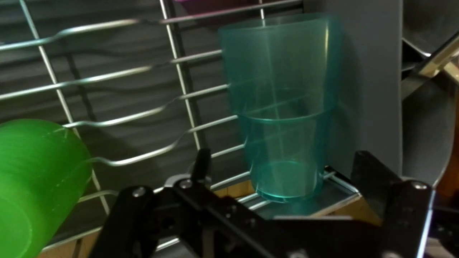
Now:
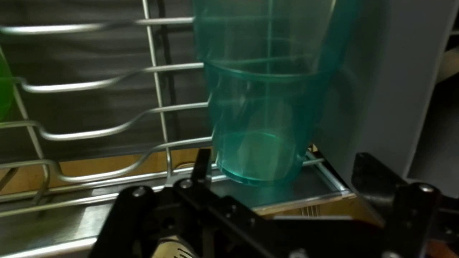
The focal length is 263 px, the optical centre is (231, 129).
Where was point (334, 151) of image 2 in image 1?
[342, 164]
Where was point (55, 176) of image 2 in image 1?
hidden
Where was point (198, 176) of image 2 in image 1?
on the gripper
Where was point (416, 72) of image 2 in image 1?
[389, 98]
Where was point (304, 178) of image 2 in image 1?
[324, 190]
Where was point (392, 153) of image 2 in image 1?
[387, 155]
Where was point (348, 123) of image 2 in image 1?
[348, 140]
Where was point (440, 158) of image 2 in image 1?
[421, 153]
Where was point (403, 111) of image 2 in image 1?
[387, 125]
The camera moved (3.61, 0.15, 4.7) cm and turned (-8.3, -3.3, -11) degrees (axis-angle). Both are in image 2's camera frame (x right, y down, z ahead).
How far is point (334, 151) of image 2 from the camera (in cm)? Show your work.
Match in image 1: (342, 164)
Lens distortion: small
With the camera's turn undone = (342, 164) rotated by (8.3, 3.3, 11) degrees = (353, 148)
Disparity in x = 353 - 334 = 19 px
Pixels from centre = 353 - 231 = 122 px
Depth = (focal length * move right - pixels from centre * move ahead) / disparity = (263 * 3.61 - 122 * 4.7) / 19 = (949.43 - 573.4) / 19 = 376.03 / 19 = 19.8 cm
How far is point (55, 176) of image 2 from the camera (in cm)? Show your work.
Match in image 1: hidden, so can't triangulate
Depth by eye ≈ 19.9 cm
